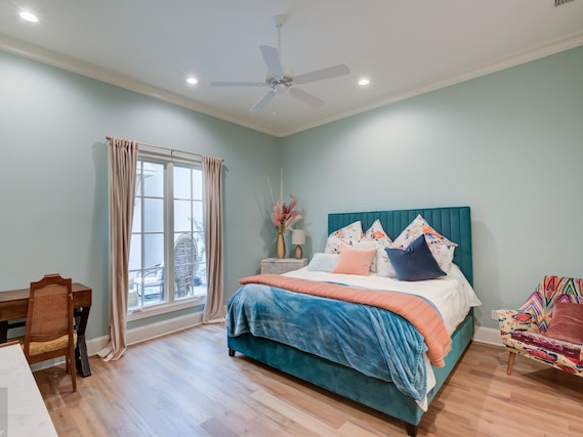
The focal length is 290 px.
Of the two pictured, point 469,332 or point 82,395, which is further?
point 469,332

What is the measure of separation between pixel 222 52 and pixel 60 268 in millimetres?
2765

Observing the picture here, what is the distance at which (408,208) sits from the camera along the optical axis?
3.98 m

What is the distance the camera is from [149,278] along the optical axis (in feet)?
11.8

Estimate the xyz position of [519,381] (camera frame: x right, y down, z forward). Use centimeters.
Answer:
(194, 139, 259)

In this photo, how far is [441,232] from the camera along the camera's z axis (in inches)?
142

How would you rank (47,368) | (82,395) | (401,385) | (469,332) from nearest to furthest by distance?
(401,385), (82,395), (47,368), (469,332)

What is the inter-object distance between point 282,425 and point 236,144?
3.83m

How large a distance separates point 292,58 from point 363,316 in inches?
105

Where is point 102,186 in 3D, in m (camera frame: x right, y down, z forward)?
(-2.12, -0.36, 3.17)

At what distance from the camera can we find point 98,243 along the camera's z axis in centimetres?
314

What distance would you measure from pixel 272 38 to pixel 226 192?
2.32 meters

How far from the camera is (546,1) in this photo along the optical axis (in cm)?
246

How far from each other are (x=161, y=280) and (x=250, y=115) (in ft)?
9.24

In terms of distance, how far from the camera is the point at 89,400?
2.23 meters

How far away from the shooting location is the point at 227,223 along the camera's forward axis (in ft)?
14.7

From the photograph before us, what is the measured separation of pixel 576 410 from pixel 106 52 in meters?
5.03

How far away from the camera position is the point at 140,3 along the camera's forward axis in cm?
228

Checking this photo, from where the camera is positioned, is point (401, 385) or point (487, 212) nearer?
point (401, 385)

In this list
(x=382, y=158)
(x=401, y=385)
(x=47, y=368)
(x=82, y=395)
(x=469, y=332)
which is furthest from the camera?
(x=382, y=158)

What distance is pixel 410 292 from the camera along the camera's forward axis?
8.73ft

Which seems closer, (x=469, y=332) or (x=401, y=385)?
(x=401, y=385)

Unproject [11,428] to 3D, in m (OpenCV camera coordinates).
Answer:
(-0.87, 0.65, 0.86)
